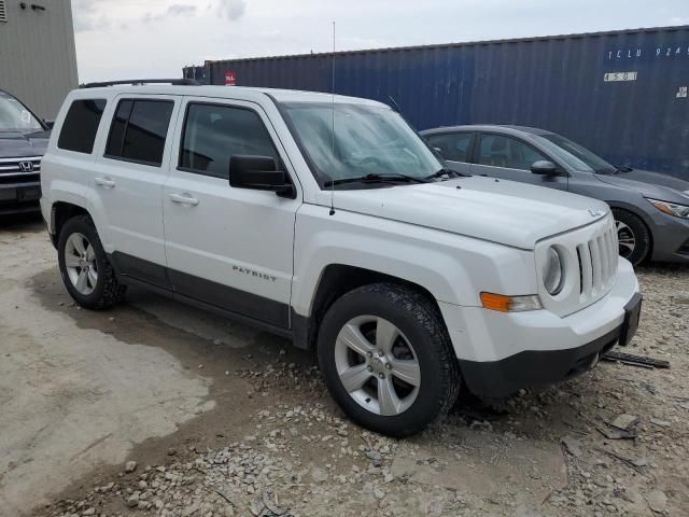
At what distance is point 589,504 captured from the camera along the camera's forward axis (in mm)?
2613

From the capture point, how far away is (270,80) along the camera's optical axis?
13.3 meters

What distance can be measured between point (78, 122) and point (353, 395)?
3364 mm

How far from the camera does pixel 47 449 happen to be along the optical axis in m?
2.95

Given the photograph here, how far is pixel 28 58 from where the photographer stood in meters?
14.7

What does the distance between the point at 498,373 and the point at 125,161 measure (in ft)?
10.3

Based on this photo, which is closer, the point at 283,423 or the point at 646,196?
the point at 283,423

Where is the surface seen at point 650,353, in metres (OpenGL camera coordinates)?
(2.27, -0.70, -4.21)

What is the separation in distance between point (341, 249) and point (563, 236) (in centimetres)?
111

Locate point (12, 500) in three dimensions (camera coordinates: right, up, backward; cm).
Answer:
(-151, -110, -258)

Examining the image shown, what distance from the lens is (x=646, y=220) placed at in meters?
6.16

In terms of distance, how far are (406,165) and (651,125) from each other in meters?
7.14

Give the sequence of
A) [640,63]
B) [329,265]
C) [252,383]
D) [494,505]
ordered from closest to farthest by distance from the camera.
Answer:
[494,505] → [329,265] → [252,383] → [640,63]

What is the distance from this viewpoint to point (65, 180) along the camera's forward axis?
15.5 feet

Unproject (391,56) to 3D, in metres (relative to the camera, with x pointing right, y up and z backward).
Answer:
(0.93, 4.00, -11.27)

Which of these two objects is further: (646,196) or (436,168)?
(646,196)

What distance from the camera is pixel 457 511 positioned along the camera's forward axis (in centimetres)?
256

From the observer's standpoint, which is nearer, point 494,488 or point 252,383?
point 494,488

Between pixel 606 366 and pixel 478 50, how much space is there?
25.2 feet

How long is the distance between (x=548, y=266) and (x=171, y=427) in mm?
2189

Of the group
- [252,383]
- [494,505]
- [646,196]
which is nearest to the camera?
[494,505]

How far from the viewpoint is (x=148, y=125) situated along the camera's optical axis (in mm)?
4176

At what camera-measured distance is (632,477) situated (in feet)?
9.21
